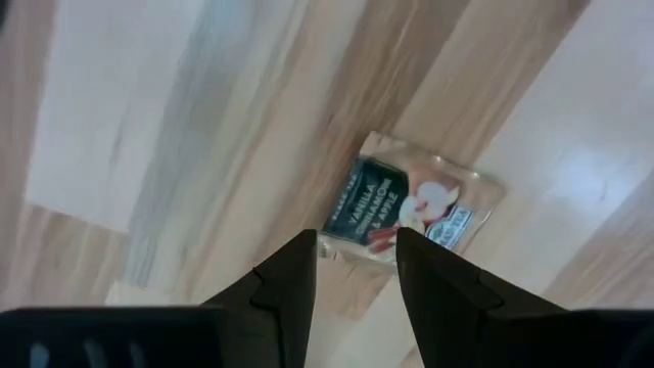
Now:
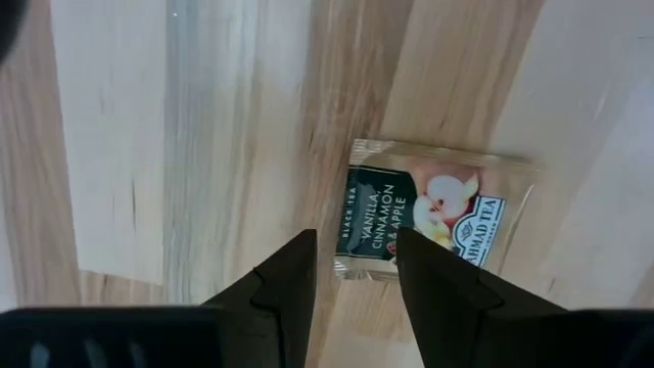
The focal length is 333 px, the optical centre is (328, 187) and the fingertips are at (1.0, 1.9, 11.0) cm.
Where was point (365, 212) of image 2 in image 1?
[359, 199]
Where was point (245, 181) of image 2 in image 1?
[250, 150]
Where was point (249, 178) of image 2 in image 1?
[257, 146]
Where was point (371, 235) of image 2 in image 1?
[357, 221]
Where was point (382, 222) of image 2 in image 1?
[371, 211]
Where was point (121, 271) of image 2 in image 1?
[78, 212]
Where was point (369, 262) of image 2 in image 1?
[347, 244]
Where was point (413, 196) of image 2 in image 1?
[404, 194]
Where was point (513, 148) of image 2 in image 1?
[491, 171]
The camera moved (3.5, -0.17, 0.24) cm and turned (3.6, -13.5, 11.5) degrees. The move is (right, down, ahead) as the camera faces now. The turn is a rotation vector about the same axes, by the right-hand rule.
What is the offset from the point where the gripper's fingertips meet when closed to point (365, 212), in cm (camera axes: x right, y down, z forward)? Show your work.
Same point in image 1: (359, 199)
Lens distortion: small
Without the rotation = (359, 199) rotated by (-3.6, 13.5, -11.5) degrees = (445, 206)
Parallax in x = 445 - 365 = 80 px
Pixels from centre = 445 - 328 = 117 px
Depth = (focal length * move right - pixels from centre * move ahead) / parallax = (333 * 3.5 - 117 * 0.24) / 80 = (1165.5 - 28.08) / 80 = 1137.42 / 80 = 14.2 cm
Right of the camera = (x - centre x) * depth / focal length = (365 - 328) * 14.2 / 333 = 1.6 cm
Down from the camera = (y - centre y) * depth / focal length = (212 - 187) * 14.2 / 333 = 1.1 cm
Offset = (right, down, depth) - fingertips = (1.6, 1.1, 14.2) - (1.0, 1.9, 11.0) = (0.6, -0.8, 3.2) cm
If I closed now, would that point be between the fingertips? no
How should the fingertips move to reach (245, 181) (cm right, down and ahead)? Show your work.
Same point in image 1: (250, 150)
Lens distortion: small
Without the rotation = (250, 150) rotated by (-3.6, 13.5, -11.5) degrees = (326, 180)
Parallax in x = 326 - 245 = 81 px
Pixels from centre = 326 - 328 = -2 px
Depth = (focal length * move right - pixels from centre * move ahead) / parallax = (333 * 3.5 - (-2) * 0.24) / 81 = (1165.5 - (-0.48)) / 81 = 1165.98 / 81 = 14.4 cm
Right of the camera = (x - centre x) * depth / focal length = (245 - 328) * 14.4 / 333 = -3.6 cm
Down from the camera = (y - centre y) * depth / focal length = (181 - 187) * 14.4 / 333 = -0.3 cm
Offset = (right, down, depth) - fingertips = (-3.6, -0.3, 14.4) - (1.0, 1.9, 11.0) = (-4.6, -2.2, 3.4) cm
If I closed now, would that point be between the fingertips? no
